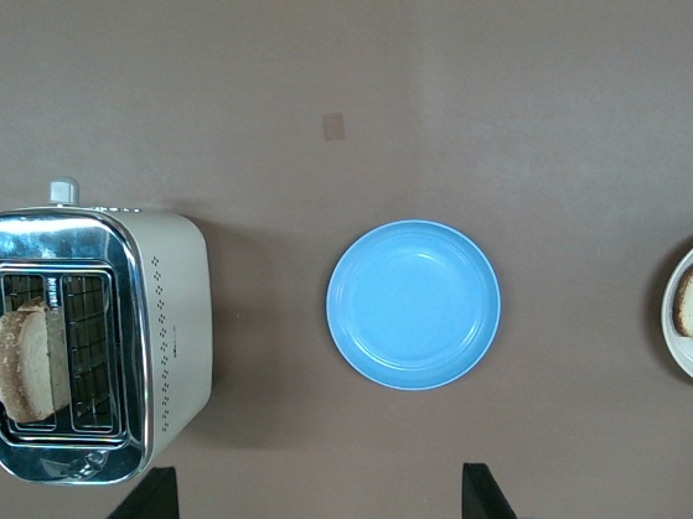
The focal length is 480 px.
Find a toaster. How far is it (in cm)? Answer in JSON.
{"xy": [119, 275], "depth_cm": 40.0}
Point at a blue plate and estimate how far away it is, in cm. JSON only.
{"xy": [414, 296], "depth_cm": 56.5}
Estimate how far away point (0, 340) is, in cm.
37.0
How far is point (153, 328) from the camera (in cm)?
42.3
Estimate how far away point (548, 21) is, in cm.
52.4
